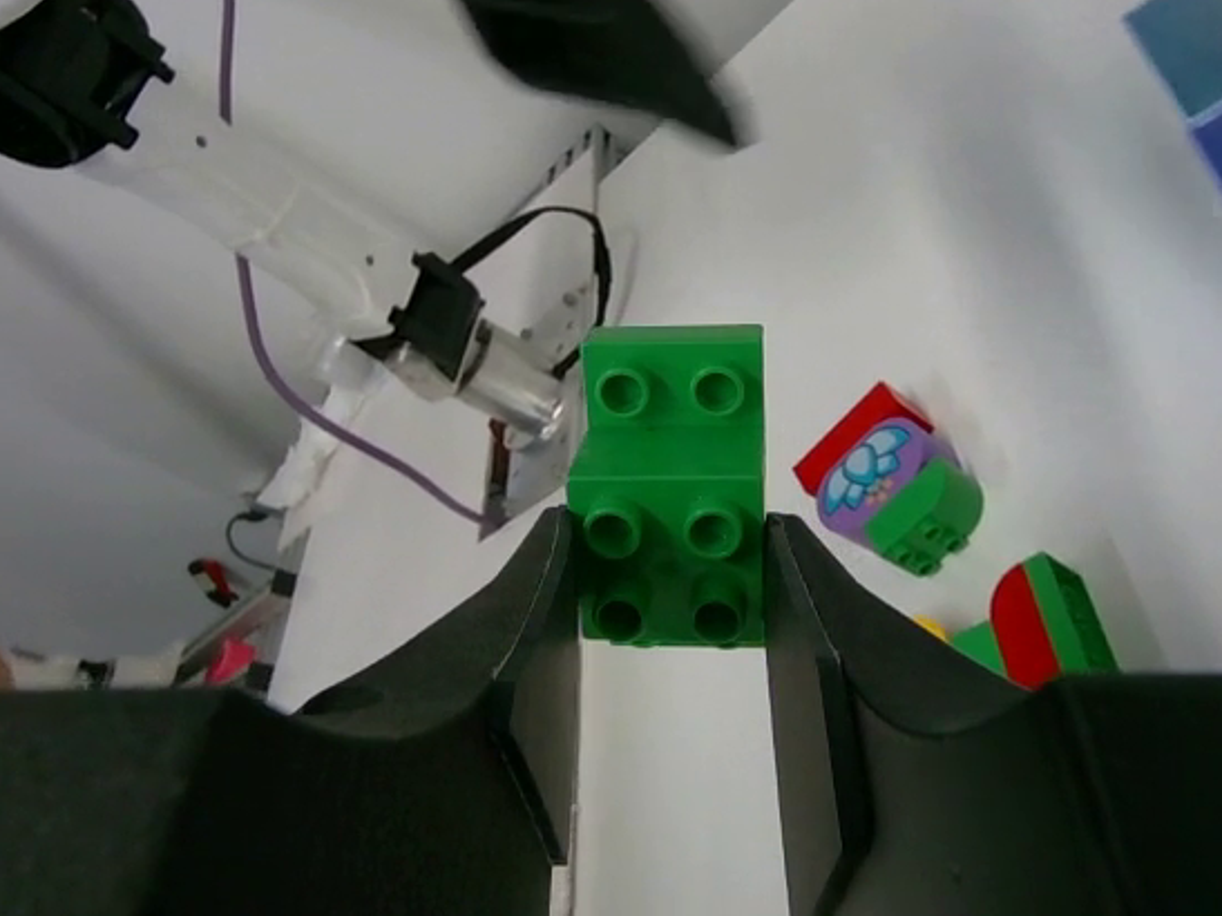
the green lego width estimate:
30 millimeters
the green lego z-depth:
138 millimeters
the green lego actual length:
53 millimeters
